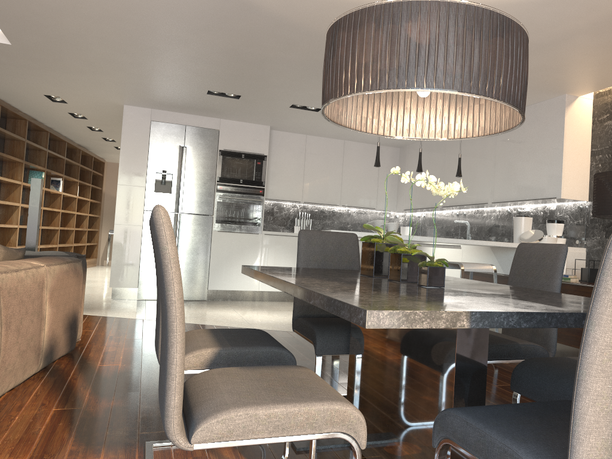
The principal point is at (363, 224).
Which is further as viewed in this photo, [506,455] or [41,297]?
[41,297]

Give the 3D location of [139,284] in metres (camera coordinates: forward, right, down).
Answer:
(6.83, -2.91, 0.78)

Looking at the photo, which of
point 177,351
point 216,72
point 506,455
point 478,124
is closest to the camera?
point 506,455

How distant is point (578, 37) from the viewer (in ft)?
12.6

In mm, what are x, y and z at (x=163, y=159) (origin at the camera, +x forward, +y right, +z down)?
(6947, -2647, -859)

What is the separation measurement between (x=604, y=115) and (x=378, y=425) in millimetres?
4265

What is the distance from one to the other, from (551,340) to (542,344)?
0.06 metres

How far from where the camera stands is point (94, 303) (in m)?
6.24

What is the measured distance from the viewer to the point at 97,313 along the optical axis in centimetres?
552

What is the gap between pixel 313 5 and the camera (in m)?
3.57

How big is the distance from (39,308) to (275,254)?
15.0 ft

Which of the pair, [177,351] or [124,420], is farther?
[124,420]

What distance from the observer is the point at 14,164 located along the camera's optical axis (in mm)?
7750

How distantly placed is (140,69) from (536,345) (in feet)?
15.2

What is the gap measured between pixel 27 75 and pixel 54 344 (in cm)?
382

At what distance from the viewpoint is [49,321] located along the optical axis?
3157 mm

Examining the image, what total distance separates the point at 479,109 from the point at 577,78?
129 inches

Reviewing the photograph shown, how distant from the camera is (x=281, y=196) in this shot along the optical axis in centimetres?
780

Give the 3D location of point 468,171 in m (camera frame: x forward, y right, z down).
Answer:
(6.65, 1.33, -0.67)

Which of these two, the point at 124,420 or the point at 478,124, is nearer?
the point at 478,124

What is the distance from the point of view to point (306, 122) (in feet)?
23.3

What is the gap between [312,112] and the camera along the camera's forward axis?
6534mm

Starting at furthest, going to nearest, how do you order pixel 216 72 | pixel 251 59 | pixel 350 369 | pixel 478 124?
pixel 216 72 → pixel 251 59 → pixel 350 369 → pixel 478 124
